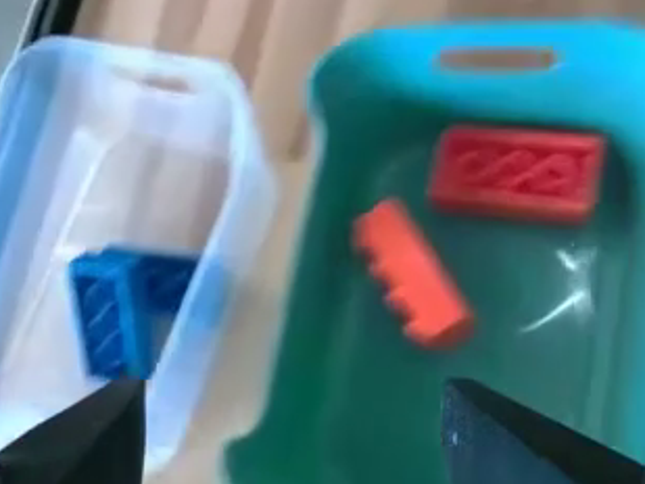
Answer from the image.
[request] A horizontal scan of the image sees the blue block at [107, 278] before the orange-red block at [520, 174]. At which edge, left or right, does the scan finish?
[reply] right
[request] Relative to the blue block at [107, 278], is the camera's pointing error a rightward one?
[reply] yes
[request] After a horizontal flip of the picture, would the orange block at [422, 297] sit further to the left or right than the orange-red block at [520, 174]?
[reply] right
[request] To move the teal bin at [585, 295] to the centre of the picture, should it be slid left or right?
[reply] left
